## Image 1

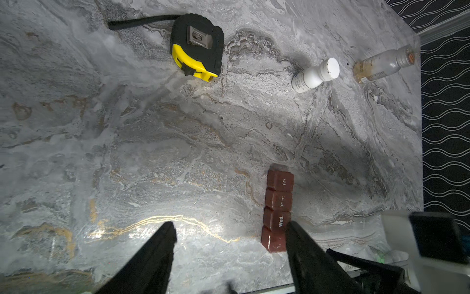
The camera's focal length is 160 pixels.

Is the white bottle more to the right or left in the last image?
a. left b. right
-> b. right
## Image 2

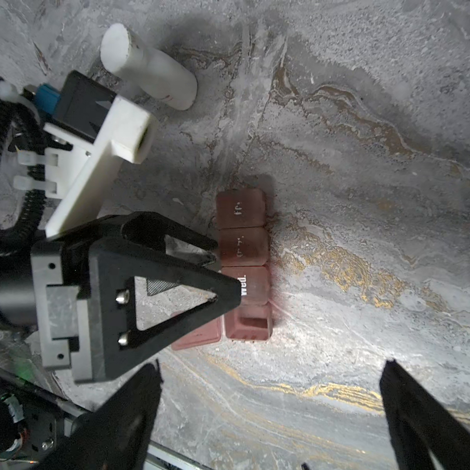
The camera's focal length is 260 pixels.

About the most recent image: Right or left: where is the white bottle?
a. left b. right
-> a. left
